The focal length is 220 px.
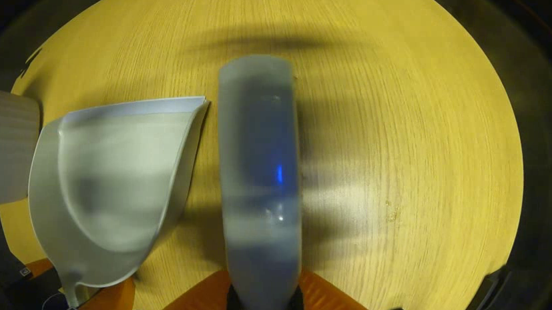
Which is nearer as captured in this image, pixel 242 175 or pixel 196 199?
pixel 242 175

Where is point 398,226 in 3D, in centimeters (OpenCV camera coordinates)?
(9.0, 5.4, 12.8)

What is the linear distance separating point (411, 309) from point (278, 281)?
0.558 ft

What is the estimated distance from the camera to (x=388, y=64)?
0.455ft

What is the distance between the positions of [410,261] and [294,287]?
4.25 inches

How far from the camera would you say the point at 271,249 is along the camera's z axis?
8.3cm

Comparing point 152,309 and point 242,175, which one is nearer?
point 242,175

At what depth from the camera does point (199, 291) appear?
0.084 meters

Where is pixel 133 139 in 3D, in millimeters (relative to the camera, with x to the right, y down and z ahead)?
(-110, -19, 140)

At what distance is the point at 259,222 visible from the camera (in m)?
0.083

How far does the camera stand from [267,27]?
0.145m

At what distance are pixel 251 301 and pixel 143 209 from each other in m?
0.110

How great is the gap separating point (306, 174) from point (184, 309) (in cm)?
11.2

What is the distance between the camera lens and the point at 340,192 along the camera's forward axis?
13.3 cm

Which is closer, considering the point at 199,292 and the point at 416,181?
the point at 199,292

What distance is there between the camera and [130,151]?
139 mm

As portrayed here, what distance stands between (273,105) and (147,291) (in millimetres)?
205

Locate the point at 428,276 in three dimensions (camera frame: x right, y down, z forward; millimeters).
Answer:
(140, 112, 123)

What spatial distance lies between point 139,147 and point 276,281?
0.140 metres

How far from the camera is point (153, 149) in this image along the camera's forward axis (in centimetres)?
13.8

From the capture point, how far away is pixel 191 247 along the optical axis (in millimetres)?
133
